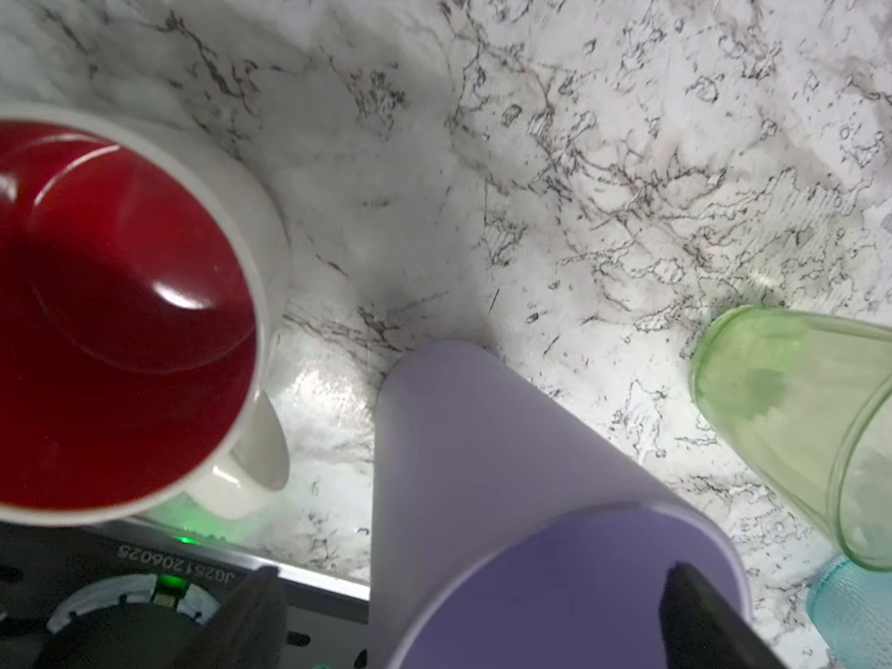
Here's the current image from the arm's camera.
Question: Would the green tumbler at <851, 420> have to move leftward in the image to sit directly above or below the lavender cup at <507, 468>?
Options: yes | no
Answer: yes

Question: Sweeping sideways from the photo's centre, which direction gets you to the green tumbler at <851, 420> before you hit the edge, right or left?
Options: left | right
Answer: right

Question: Would the lavender cup at <507, 468> need a longer hook than the green tumbler at <851, 420> to pull it in to the camera?
Options: yes | no
Answer: no

Question: Which of the white mug at <30, 309> or the green tumbler at <851, 420> sits with a smaller gap to the image's lower border?
Options: the green tumbler | the white mug
Answer: the green tumbler

Question: Counting pixel columns from the left edge, does the white mug at <30, 309> come after the middle column?
Options: no | yes
Answer: no

Question: Stretching a string straight from the camera to each, which of the green tumbler at <851, 420> or the lavender cup at <507, 468> needs less string?
Options: the lavender cup | the green tumbler
Answer: the lavender cup

